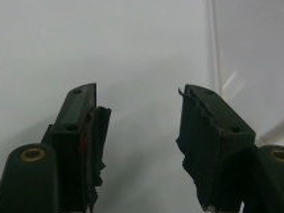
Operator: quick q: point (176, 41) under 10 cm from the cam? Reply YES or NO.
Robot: NO
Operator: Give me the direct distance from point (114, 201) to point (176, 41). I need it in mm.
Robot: Approx. 97 mm
